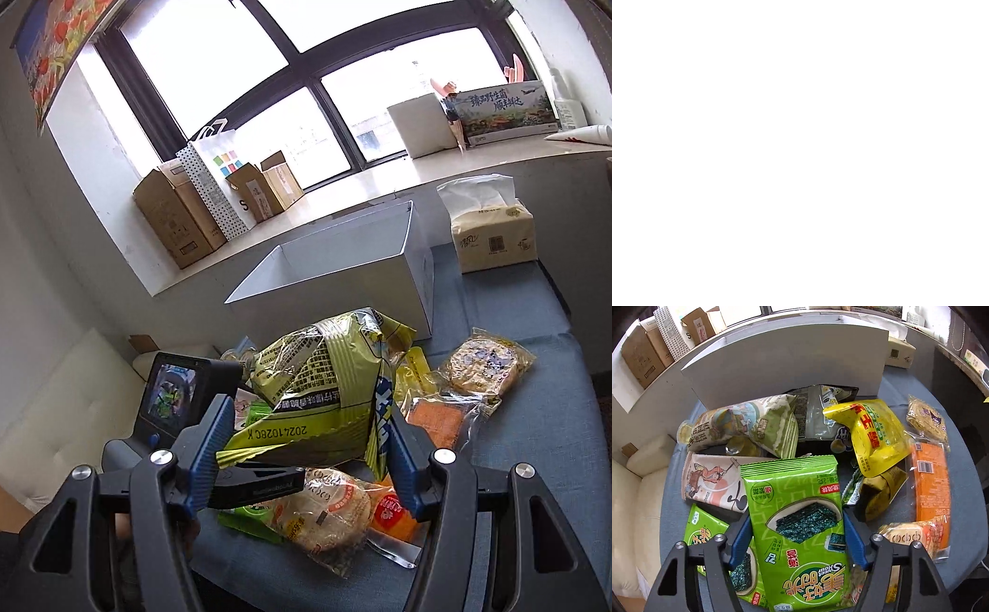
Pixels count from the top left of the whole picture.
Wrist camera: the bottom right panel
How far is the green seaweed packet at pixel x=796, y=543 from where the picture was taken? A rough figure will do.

0.09 meters

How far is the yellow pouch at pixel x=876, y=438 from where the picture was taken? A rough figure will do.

0.11 meters

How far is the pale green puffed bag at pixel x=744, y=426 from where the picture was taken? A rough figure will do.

0.12 meters

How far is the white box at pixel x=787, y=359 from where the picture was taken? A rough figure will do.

0.15 meters

